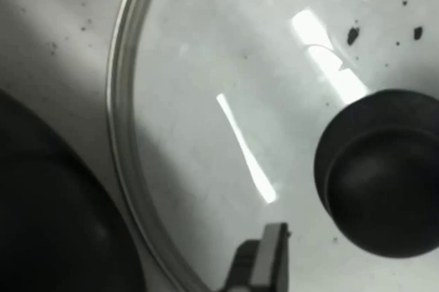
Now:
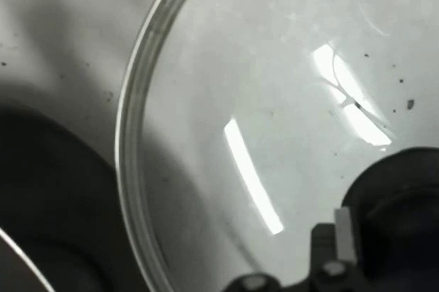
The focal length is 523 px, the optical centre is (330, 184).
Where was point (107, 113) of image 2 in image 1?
[55, 69]
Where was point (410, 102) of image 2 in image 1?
[413, 33]
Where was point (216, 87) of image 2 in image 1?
[175, 29]
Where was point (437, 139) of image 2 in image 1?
out of view
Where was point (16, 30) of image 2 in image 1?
out of view
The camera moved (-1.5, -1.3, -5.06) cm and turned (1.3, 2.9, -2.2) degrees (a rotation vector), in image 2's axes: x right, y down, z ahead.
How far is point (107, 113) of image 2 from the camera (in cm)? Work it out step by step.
In image 1: (55, 69)
Lens distortion: small
With the camera's turn undone = (55, 69) rotated by (-1.3, -2.9, 2.2) degrees = (26, 67)
Parallax in x = 26 − 107 = -81 px
Pixels from centre = 26 − 330 = -304 px
Depth = (focal length × move right − pixels from centre × move ahead) / parallax = (523 × (-1.5) − (-304) × (-5.06)) / (-81) = (-784.5 − 1538.24) / (-81) = -2322.74 / (-81) = 28.7 cm
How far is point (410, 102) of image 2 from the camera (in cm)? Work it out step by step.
In image 1: (413, 33)
Lens distortion: small
With the camera's turn undone = (413, 33) rotated by (-1.3, -2.9, 2.2) degrees = (391, 50)
Parallax in y = 50 − 102 = -52 px
Pixels from centre = 50 − 184 = -134 px
Depth = (focal length × move down − pixels from centre × move ahead) / parallax = (523 × (-1.3) − (-134) × (-5.06)) / (-52) = (-679.9 − 678.04) / (-52) = -1357.94 / (-52) = 26.1 cm
